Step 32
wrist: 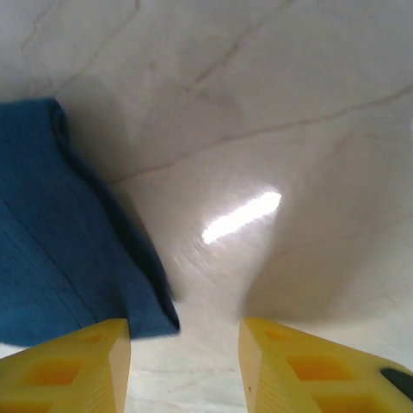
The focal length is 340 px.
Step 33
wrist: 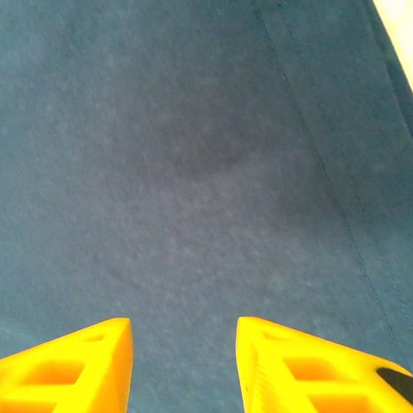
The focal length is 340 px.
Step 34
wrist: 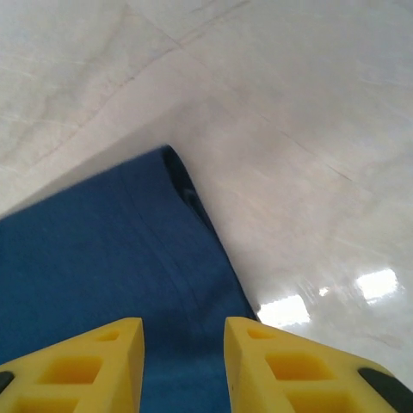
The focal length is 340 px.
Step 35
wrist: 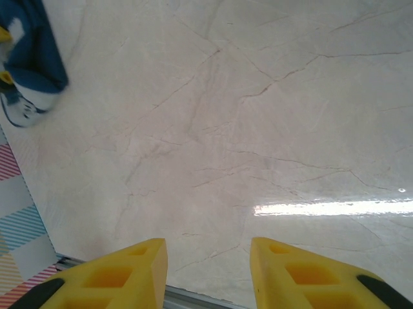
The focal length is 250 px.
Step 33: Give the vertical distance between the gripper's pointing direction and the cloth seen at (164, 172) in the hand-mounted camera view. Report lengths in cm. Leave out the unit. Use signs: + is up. 2.6
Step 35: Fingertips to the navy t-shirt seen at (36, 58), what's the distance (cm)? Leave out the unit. 39.5
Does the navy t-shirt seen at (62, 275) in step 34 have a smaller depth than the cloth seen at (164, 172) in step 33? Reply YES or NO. NO
